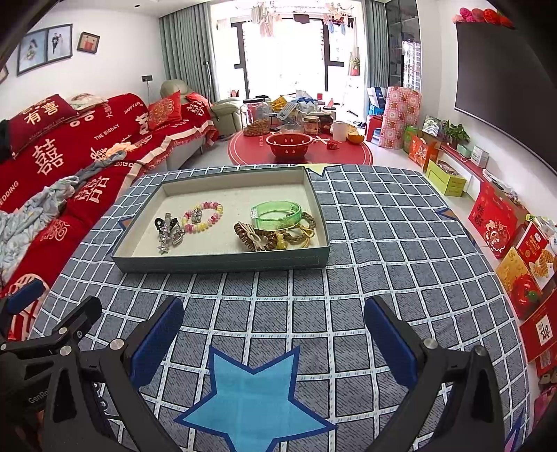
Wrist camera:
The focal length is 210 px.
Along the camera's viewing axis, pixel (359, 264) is 24.9 centimeters out.
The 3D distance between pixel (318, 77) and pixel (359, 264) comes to 472.8 centimeters.
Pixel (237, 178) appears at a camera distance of 39.0 centimeters.
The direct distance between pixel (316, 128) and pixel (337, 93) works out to 378.4 centimeters.
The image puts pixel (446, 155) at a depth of 143.1 centimeters.
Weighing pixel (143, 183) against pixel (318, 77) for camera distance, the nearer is pixel (143, 183).
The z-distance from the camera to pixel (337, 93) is 364.7 centimeters.
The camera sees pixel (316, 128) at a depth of 101.9 centimeters.
